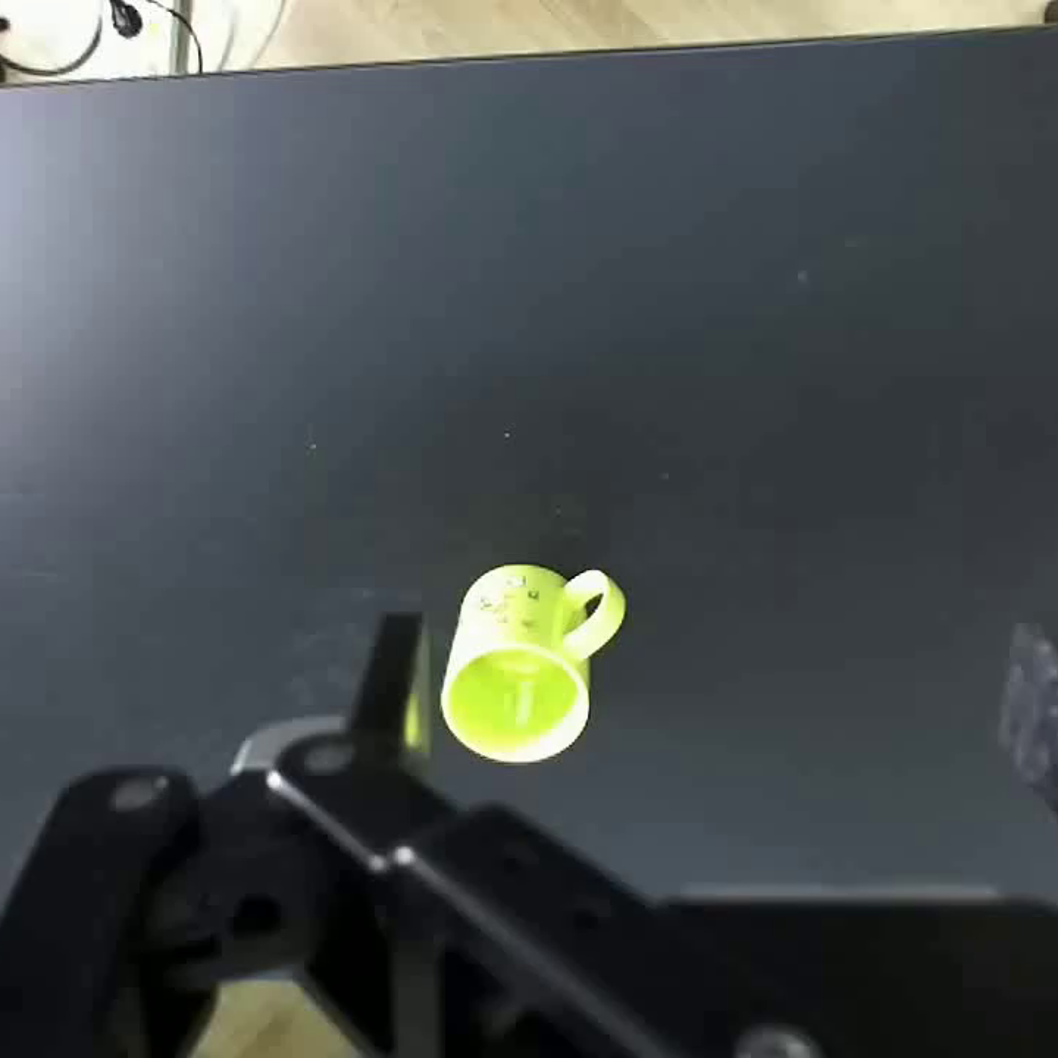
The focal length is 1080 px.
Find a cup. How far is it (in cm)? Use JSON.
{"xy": [525, 644], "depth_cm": 61.6}
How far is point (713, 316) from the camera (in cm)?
62.0
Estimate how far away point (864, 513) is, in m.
0.676
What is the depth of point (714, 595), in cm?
71.2
